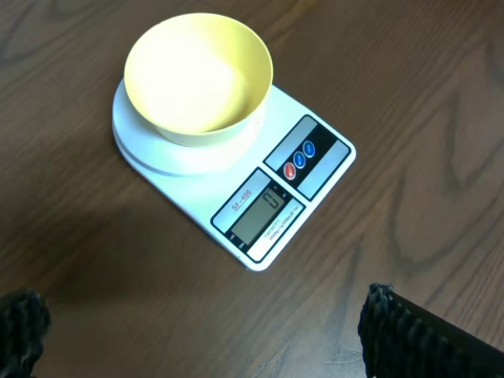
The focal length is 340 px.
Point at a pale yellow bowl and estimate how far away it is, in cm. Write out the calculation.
Position in the image: (197, 68)
Edge pixels: (152, 123), (248, 27)
Size in the image = √((248 − 152)² + (123 − 27)²) = 136 px
Real size ≈ 11.4 cm
Distance from the camera = focal length × real size ÷ size in the image = 340 × 11.4 ÷ 136 = 28.5 cm
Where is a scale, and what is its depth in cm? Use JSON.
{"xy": [249, 184], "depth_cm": 30.1}
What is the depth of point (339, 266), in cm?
29.3
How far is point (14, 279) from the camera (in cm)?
30.1
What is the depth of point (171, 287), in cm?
29.3
